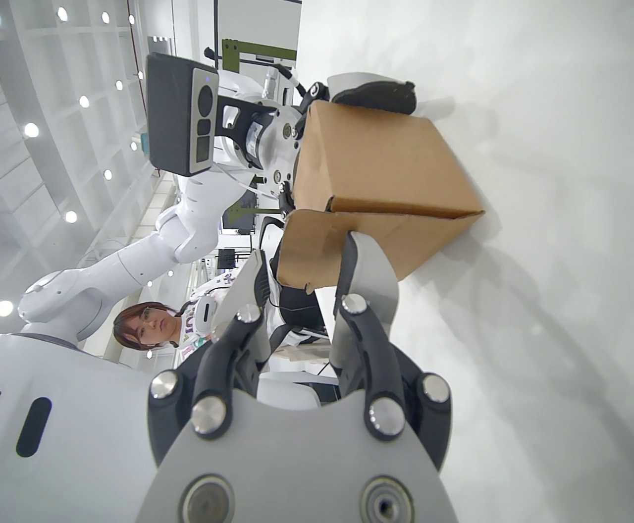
Which is farther away in this picture, the surface at 136,422 or the surface at 144,13?
=> surface at 144,13
the surface at 422,418 further from lens than the surface at 85,15
=> no
What's farther from the viewpoint: the surface at 146,319 or the surface at 336,81?
=> surface at 146,319
In this picture, how far from the camera is the surface at 164,14 (cm)? Number only.
=> 422.3
So how far is the surface at 336,81 from the surface at 164,14 (cm)? Number only.
=> 675.2
